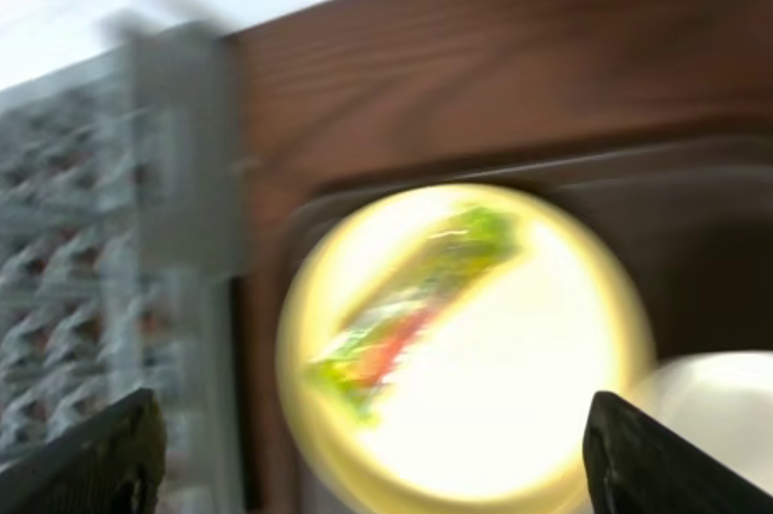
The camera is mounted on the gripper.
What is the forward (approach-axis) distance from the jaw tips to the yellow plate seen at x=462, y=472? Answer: Close to 14.6 centimeters.
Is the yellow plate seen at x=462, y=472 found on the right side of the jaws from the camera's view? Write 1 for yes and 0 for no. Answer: 1
